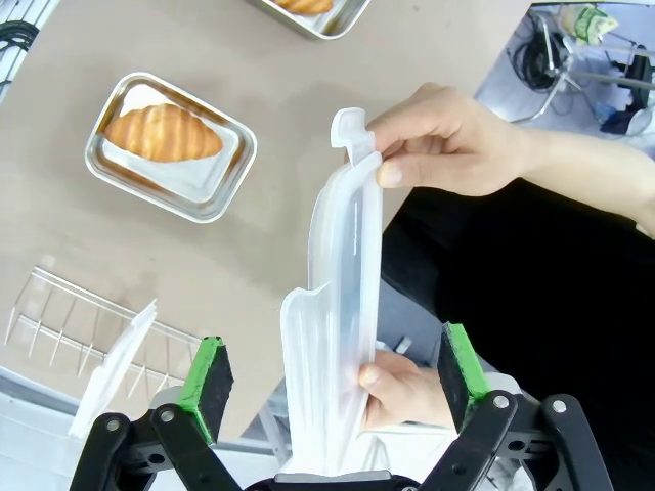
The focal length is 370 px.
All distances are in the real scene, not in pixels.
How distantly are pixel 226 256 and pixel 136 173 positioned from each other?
6.81 inches

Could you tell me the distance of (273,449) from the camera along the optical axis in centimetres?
100.1

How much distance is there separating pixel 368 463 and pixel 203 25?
1.05 meters

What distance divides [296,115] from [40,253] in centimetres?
40.1

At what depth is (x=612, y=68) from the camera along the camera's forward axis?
2.06 m

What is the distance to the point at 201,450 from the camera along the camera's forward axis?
75 millimetres

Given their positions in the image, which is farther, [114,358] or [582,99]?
[582,99]

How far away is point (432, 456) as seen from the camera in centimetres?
106.7

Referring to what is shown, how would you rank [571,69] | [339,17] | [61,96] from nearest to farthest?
[61,96] < [339,17] < [571,69]

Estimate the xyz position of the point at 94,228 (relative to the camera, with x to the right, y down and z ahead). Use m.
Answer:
(-0.306, -0.032, 0.422)

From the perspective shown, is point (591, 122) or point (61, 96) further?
point (591, 122)

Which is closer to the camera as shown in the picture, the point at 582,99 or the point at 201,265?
the point at 201,265

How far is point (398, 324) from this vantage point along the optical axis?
6.625 ft

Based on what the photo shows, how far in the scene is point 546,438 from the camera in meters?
0.08

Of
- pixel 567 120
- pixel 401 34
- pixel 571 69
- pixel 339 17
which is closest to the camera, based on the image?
pixel 339 17

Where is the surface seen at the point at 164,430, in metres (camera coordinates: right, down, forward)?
(-0.041, 0.044, 0.080)

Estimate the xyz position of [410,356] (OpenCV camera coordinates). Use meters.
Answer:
(0.505, 0.627, 2.169)

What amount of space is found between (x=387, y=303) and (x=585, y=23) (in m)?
1.99

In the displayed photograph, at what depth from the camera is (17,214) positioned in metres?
0.36

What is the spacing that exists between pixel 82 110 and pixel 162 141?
0.402ft

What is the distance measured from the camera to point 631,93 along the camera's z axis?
206.7 cm

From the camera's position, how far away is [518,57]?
5.409 ft

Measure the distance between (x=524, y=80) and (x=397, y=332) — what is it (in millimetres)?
1611
